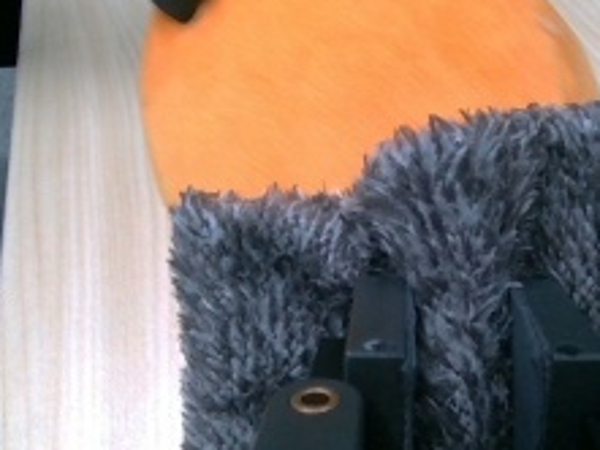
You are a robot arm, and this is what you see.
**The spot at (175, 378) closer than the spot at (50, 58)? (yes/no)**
yes

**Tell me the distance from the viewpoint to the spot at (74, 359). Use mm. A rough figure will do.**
Depth: 194 millimeters.

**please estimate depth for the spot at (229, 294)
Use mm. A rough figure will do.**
It's roughly 94 millimeters from the lens.

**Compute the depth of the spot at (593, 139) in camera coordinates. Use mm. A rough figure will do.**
Maybe 84 millimeters.

